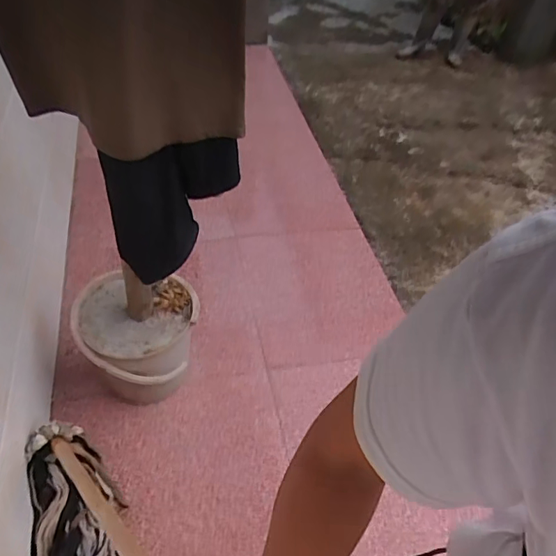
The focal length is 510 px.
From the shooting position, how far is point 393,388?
27.4cm

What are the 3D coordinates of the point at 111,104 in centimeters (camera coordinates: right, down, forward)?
(-27.6, -28.7, 84.7)

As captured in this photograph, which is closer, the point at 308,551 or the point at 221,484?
the point at 308,551

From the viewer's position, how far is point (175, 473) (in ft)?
4.041

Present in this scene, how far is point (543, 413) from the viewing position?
178mm

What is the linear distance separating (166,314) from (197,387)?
0.247 m

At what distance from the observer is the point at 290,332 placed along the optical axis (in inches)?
63.50

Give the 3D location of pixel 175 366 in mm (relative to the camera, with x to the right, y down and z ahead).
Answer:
(-250, 216, 1244)

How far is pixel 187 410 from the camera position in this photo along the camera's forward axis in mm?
1356

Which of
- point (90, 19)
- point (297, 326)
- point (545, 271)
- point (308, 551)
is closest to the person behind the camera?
point (545, 271)

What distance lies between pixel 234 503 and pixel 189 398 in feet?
0.996

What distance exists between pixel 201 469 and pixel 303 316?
613 millimetres

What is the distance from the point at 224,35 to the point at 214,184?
41.7cm

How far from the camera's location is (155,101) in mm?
830

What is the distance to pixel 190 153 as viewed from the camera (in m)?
0.932

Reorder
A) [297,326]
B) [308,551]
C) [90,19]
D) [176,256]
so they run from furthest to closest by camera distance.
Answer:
[297,326] > [176,256] > [90,19] > [308,551]

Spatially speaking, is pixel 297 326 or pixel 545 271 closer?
pixel 545 271

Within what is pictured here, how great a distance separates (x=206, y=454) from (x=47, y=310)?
583mm

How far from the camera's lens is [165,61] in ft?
2.339

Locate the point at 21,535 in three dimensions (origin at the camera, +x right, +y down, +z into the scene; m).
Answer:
(-0.510, 0.512, 1.019)

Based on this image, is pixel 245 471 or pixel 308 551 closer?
pixel 308 551

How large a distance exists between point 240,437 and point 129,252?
569mm

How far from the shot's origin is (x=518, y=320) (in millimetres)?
184
